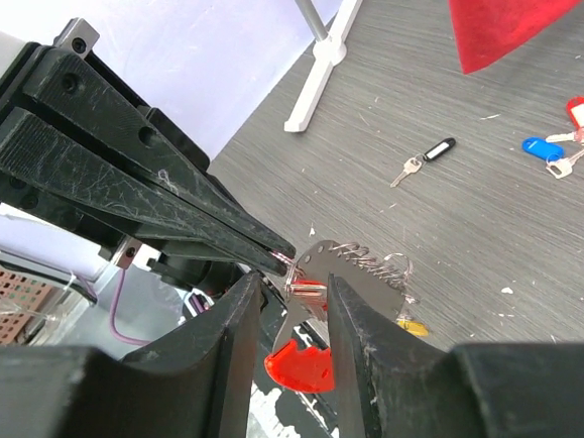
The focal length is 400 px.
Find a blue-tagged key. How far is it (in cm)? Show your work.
Pixel: (538, 146)
Edges: (523, 141), (562, 157)
Apparent size = √((562 − 523)² + (157 − 141)²) = 42 px
Real size ≈ 4.8 cm
Depth = focal length × real size ÷ apparent size = 400 × 4.8 ÷ 42 = 45.7 cm
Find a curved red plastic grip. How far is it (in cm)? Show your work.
Pixel: (302, 370)
Edges: (295, 389), (304, 349)
Apparent size = √((304 − 295)² + (389 − 349)²) = 41 px
Real size ≈ 2.3 cm
Depth = focal length × real size ÷ apparent size = 400 × 2.3 ÷ 41 = 22.4 cm
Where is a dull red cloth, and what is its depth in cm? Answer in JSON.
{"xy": [495, 20], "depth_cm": 38.4}
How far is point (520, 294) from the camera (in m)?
0.426
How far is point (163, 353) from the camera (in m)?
0.075
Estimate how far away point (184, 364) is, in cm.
6.7
